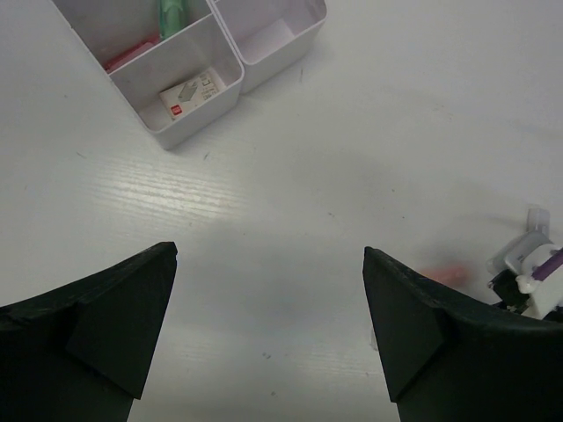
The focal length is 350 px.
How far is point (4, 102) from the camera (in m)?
0.313
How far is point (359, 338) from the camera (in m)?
0.372
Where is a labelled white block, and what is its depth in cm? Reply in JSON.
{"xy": [192, 92], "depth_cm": 32.6}
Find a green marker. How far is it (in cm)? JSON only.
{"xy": [171, 13], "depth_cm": 28.3}
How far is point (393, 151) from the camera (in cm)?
38.5
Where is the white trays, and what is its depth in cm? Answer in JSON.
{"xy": [230, 61], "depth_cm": 30.0}
